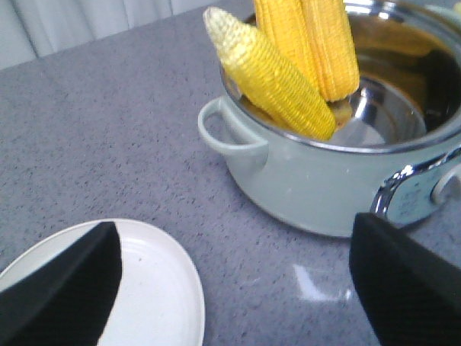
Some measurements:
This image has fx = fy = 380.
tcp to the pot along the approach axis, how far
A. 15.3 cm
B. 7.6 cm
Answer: A
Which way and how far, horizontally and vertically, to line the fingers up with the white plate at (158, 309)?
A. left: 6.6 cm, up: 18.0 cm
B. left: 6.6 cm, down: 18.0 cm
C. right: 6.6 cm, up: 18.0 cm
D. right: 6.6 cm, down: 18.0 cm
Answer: B
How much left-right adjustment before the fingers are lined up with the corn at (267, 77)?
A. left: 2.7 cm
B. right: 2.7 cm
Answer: B
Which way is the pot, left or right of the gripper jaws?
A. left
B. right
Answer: B
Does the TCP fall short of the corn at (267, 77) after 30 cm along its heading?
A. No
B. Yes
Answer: A
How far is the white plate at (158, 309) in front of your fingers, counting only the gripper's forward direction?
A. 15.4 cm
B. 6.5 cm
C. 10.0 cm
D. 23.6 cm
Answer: A
